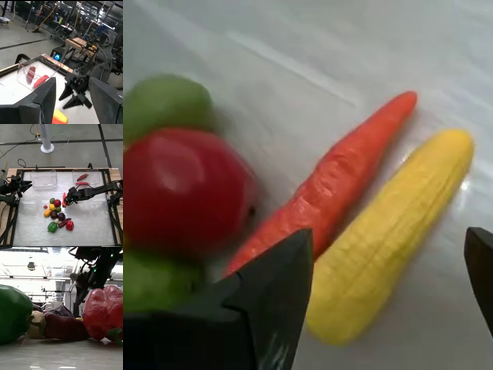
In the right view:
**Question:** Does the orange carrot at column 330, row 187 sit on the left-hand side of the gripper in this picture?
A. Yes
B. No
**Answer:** A

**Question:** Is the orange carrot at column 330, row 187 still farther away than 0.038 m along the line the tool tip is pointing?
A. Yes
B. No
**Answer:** A

